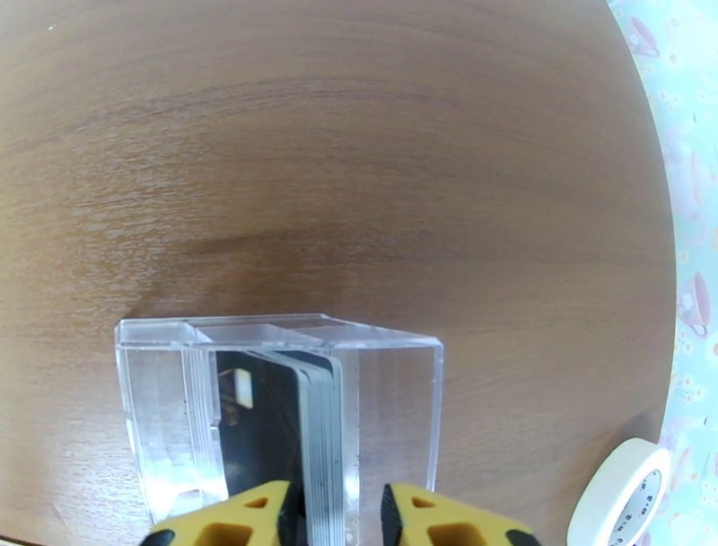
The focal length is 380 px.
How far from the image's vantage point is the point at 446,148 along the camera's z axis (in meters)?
0.17

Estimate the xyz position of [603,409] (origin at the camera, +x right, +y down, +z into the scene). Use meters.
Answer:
(0.180, 0.079, 0.213)

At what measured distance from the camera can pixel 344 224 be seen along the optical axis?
0.16 meters

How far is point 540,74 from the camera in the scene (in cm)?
18.8

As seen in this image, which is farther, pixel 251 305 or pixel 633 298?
pixel 633 298

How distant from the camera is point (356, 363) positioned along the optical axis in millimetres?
165

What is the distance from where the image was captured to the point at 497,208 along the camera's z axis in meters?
0.18

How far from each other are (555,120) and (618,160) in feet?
0.24

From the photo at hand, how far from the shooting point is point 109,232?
136 mm

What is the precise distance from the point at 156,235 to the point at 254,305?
0.172 ft

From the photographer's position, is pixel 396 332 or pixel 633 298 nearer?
pixel 396 332

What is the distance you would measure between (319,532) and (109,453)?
118 millimetres

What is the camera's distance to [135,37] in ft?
0.42

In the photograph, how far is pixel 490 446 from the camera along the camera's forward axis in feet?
0.61

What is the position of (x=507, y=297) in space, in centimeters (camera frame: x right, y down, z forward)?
(8.1, -0.1, 18.4)

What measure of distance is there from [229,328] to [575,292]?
7.59 inches
